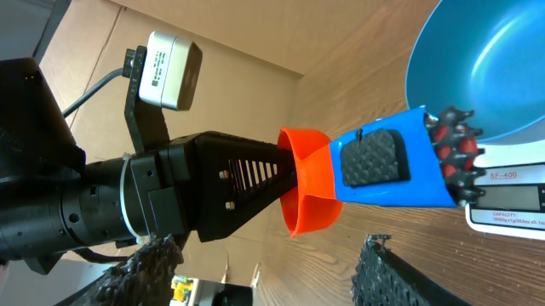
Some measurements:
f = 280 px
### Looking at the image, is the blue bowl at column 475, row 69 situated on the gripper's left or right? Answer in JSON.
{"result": "right"}

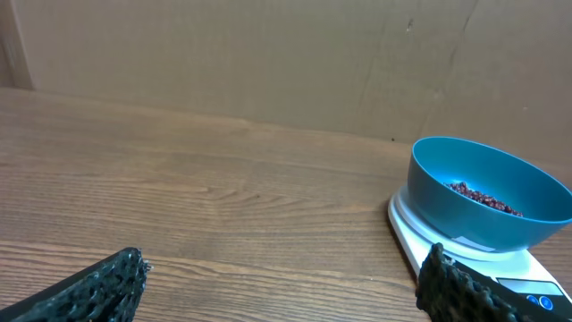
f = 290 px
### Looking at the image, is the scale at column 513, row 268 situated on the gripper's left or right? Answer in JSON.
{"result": "right"}

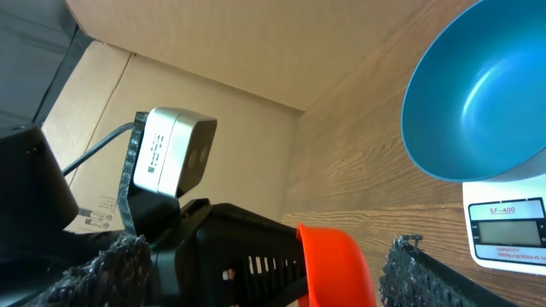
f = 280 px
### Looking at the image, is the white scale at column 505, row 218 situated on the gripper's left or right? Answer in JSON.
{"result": "right"}

